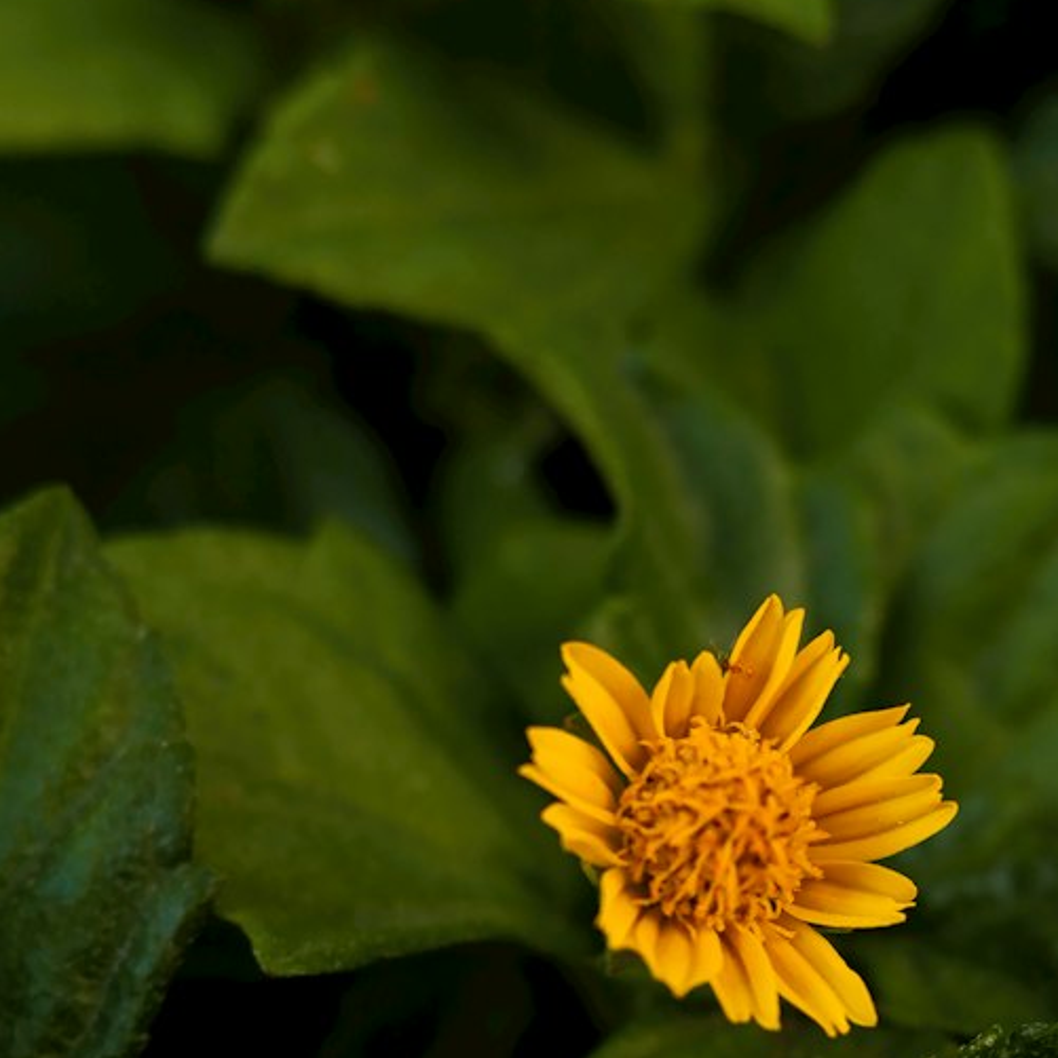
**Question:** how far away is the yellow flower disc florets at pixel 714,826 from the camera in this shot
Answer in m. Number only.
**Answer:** 0.188

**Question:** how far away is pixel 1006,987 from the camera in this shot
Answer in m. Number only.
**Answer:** 0.205

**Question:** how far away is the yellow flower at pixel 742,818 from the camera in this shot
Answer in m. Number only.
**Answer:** 0.188

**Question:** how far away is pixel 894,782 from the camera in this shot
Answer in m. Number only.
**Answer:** 0.190

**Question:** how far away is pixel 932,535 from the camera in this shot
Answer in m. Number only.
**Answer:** 0.225

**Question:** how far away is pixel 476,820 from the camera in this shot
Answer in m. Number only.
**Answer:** 0.207

